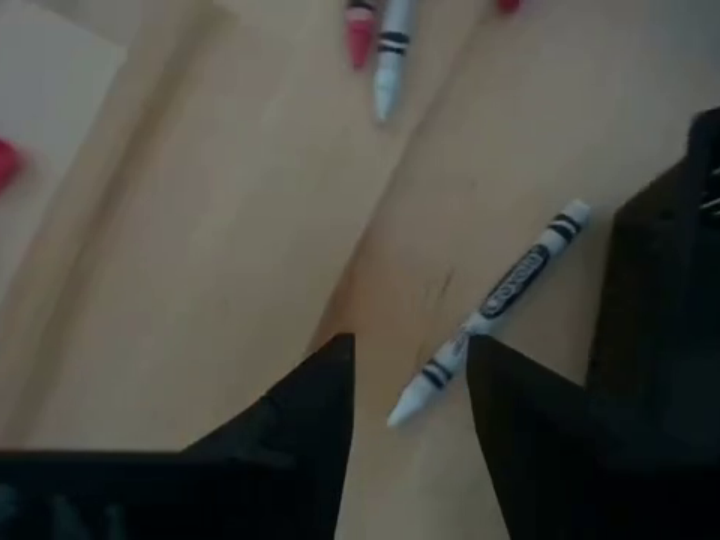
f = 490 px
### the surface at 93,105 further than 6 centimetres from cam
Yes.

### the surface at 344,381 further than 20 centimetres from cam
No.

### the surface at 563,201 further than 38 centimetres from cam
No.

### the surface at 684,258 further than 8 centimetres from cam
Yes.

### the surface at 171,440 further than 9 centimetres from cam
Yes.

### the pale grey crayon located at 488,314 further than 10 centimetres from cam
Yes.

